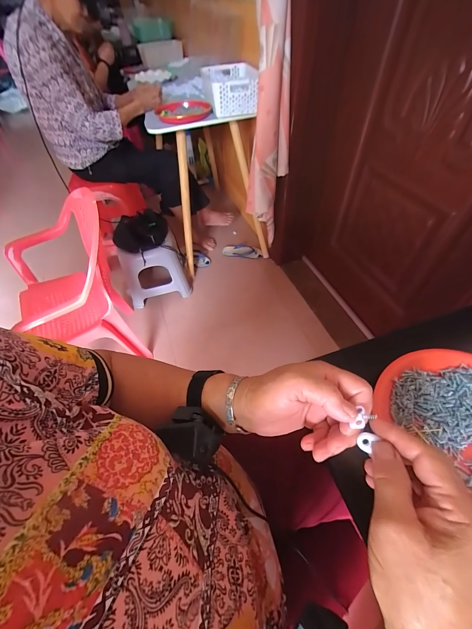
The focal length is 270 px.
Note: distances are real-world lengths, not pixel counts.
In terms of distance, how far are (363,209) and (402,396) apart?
101.8 cm

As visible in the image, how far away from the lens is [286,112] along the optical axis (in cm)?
99.5

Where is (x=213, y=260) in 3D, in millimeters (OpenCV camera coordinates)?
(-138, -332, 1654)

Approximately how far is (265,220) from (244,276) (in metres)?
0.34

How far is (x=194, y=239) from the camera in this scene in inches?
69.13

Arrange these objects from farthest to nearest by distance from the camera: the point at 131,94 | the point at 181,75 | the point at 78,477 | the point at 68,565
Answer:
the point at 181,75, the point at 131,94, the point at 78,477, the point at 68,565

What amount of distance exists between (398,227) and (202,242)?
44.66 inches

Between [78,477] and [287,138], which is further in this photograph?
[287,138]

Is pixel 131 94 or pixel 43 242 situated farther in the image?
pixel 131 94

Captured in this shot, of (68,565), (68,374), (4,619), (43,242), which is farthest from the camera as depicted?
(43,242)

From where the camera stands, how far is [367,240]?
1.18m

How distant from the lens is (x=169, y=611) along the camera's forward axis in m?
0.16

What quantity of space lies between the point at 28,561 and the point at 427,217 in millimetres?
1096

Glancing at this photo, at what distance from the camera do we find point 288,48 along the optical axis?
0.83 meters

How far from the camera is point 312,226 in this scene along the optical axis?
1344 mm

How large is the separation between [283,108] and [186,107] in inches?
16.85

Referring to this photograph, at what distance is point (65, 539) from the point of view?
149mm

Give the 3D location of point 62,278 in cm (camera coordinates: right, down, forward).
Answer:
(-71.8, -15.0, 111.4)

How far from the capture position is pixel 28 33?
0.85m

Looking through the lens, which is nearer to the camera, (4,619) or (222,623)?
(4,619)

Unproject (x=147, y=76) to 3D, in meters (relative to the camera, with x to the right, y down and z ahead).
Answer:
(-0.475, -1.284, 1.449)

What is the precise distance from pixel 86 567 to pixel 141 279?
127.5cm

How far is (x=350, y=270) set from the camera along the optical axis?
4.413ft
